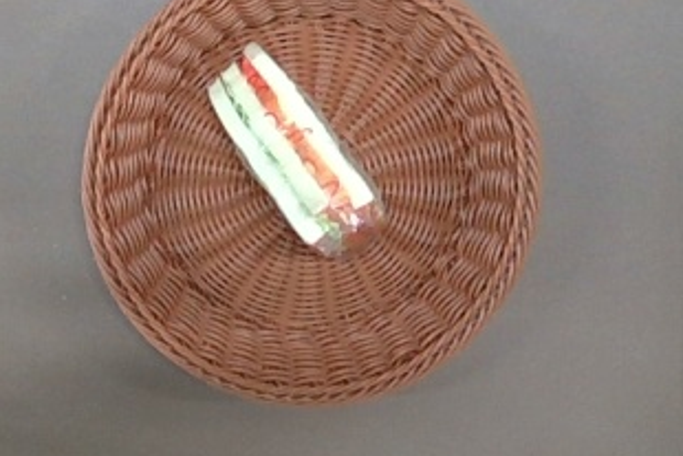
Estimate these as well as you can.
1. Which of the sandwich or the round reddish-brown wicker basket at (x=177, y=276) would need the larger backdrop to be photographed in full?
the round reddish-brown wicker basket
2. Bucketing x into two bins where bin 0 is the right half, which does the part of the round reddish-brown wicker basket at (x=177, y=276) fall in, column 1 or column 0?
column 1
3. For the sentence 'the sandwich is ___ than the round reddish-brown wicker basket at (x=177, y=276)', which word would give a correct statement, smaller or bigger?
smaller
